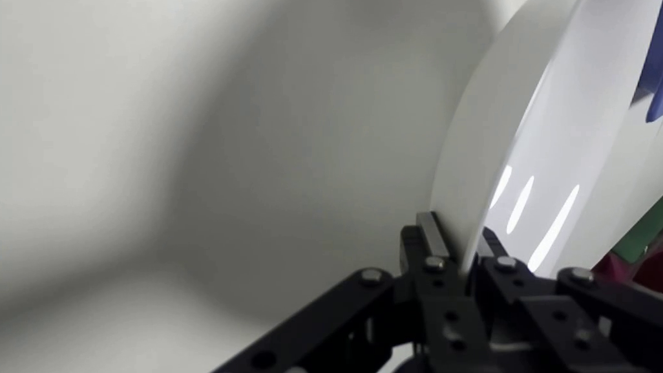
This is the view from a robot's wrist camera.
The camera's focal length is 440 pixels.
Operator: Can you tell if the surface at (258, 70) is closer to the camera than the surface at (367, 202)? Answer in JSON.
Robot: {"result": true}
Operator: Say which is nearer to the lens: the surface at (212, 335) or the surface at (130, 5). Answer in JSON.
Robot: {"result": "surface at (130, 5)"}
Operator: Estimate depth: the surface at (129, 94). [inches] A rough figure will do. Answer in JSON.
Robot: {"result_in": 5}
